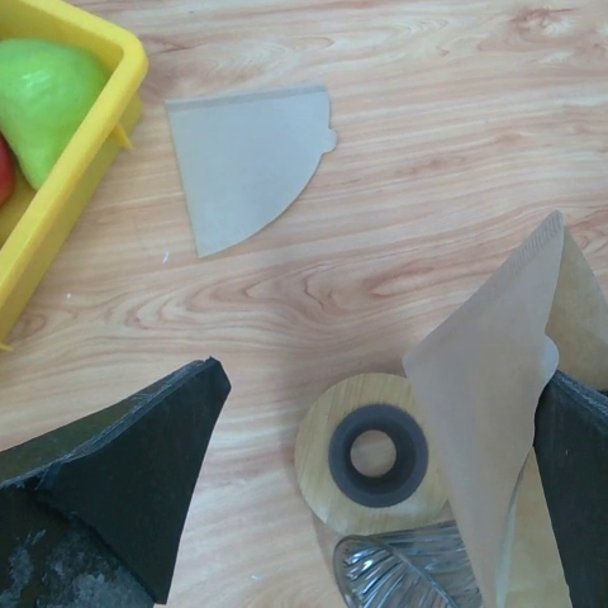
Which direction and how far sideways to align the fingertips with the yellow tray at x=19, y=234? 191 mm to the left
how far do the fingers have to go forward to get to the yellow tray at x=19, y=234 Approximately 134 mm
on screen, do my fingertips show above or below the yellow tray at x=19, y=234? Below
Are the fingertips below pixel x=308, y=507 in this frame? No
